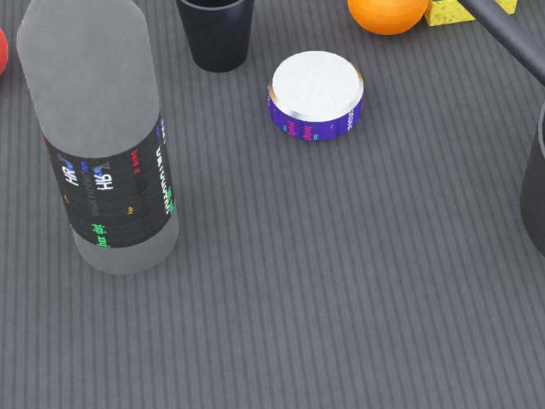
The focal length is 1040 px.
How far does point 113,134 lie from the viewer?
0.711 m

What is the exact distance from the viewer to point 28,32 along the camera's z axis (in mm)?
665

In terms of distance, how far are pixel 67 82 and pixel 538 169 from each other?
37.3cm

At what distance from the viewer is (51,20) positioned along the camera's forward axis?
0.648 metres

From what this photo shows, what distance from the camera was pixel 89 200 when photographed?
770 mm

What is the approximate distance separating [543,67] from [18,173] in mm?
458

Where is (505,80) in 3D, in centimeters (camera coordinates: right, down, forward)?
(21.6, -11.5, 97.0)

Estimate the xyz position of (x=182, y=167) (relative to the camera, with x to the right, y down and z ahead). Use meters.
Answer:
(-0.079, -0.033, 0.917)

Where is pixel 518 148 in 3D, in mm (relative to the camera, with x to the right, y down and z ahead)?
(217, -49, 923)

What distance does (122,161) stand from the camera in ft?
2.419

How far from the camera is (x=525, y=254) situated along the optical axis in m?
0.858

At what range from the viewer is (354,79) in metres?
0.927

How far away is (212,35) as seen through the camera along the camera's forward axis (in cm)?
93.3

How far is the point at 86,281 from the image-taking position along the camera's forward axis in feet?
2.787

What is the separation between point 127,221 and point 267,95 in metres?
0.232
